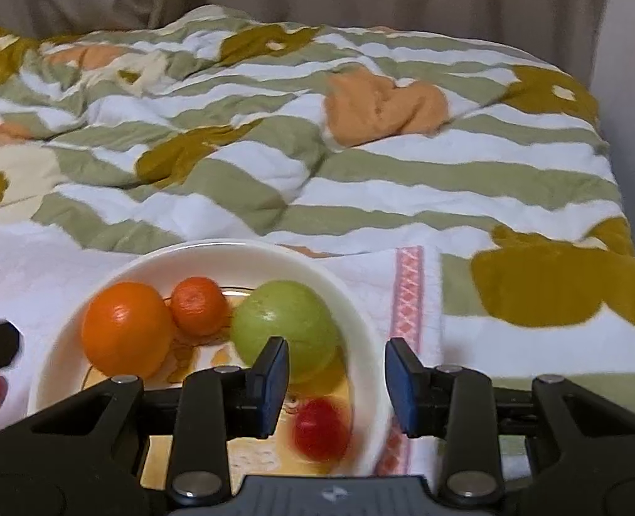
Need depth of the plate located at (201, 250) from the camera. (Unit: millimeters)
about 294 mm
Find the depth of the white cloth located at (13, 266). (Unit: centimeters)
about 34.5 cm
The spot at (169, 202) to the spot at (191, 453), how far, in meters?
about 0.584 m
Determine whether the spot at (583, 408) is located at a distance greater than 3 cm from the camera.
yes
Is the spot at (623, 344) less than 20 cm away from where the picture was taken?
no
